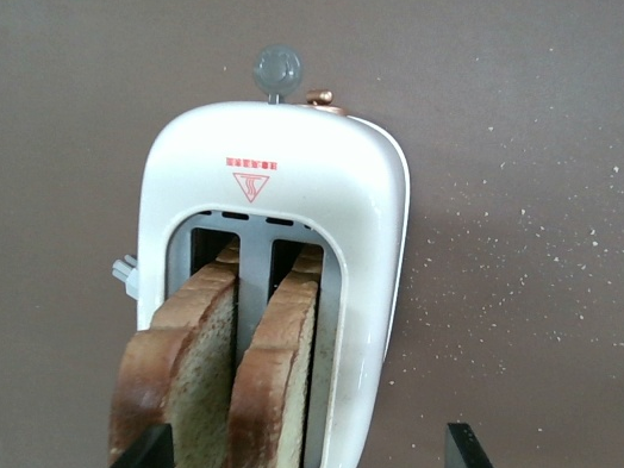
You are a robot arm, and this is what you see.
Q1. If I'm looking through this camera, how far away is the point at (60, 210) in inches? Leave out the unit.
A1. 16.9

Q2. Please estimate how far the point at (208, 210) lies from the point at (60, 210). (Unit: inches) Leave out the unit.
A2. 10.8

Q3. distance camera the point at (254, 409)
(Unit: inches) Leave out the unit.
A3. 6.2

